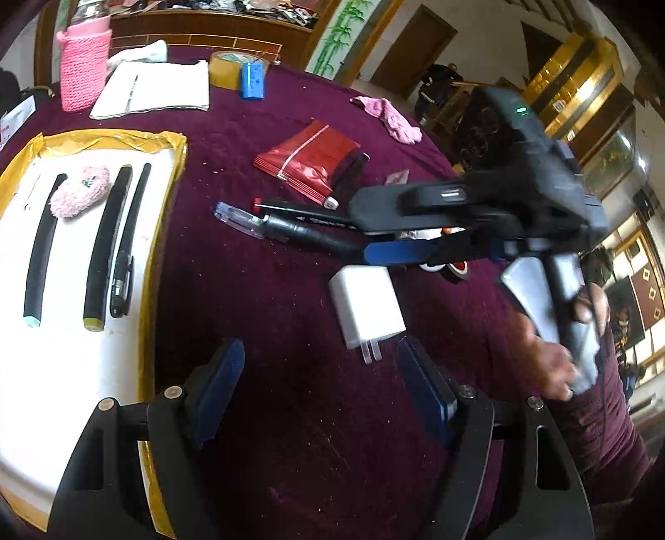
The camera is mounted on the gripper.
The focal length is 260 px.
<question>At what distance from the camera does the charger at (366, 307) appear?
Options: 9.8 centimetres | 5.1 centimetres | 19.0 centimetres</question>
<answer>19.0 centimetres</answer>
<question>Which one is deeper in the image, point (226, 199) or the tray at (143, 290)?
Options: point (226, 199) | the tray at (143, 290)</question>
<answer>point (226, 199)</answer>
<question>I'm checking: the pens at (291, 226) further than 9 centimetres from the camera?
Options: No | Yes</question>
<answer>Yes</answer>
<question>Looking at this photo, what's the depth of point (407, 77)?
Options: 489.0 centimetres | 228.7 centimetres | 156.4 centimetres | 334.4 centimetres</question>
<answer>334.4 centimetres</answer>
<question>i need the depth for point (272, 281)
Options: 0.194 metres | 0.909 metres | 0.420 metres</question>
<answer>0.194 metres</answer>
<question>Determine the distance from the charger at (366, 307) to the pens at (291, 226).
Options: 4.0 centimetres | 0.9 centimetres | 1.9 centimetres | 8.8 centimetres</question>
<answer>8.8 centimetres</answer>
